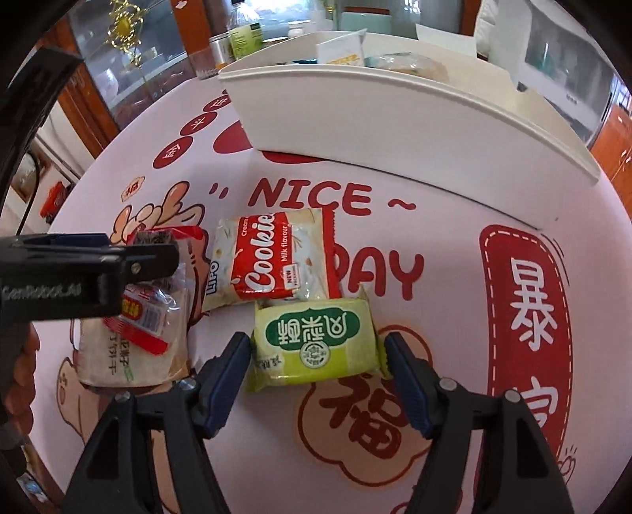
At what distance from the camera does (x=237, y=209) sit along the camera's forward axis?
17.5 cm

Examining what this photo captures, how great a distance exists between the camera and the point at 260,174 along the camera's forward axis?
0.192 m

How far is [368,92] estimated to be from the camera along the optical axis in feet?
0.383

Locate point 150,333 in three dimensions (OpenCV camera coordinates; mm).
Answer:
(-101, 37, 118)

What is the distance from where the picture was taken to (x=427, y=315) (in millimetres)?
128

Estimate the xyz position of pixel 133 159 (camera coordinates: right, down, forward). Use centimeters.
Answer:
(-27.3, -16.8, 25.3)

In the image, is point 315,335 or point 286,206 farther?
point 286,206

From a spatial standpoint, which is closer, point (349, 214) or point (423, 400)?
point (423, 400)

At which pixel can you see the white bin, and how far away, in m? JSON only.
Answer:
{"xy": [395, 115], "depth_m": 0.125}

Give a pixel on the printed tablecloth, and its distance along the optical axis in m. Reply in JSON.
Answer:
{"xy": [454, 253], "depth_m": 0.144}

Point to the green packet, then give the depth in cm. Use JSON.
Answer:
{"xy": [316, 340], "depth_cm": 10.9}

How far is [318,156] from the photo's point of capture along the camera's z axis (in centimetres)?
18.8

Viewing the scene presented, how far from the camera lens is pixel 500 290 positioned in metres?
0.129

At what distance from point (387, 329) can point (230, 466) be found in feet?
0.396

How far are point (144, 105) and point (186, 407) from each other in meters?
1.632

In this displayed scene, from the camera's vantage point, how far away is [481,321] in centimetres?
12.2

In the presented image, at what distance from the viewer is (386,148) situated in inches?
6.09

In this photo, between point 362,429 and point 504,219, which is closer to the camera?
point 362,429

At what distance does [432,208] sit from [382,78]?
0.100 meters

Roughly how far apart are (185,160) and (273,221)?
0.169 meters
